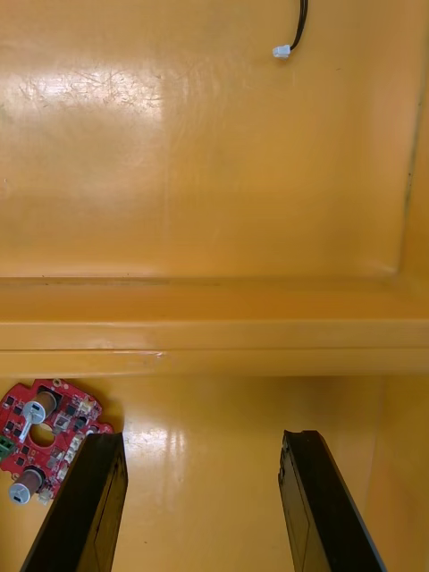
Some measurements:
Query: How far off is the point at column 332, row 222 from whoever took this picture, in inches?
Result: Around 9 inches
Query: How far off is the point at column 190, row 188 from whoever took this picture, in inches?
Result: Around 8 inches
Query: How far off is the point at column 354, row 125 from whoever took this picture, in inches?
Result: Around 8 inches
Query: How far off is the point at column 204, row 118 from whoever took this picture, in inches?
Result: Around 8 inches
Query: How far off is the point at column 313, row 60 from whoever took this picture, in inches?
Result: Around 8 inches
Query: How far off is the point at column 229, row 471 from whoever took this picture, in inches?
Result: Around 10 inches
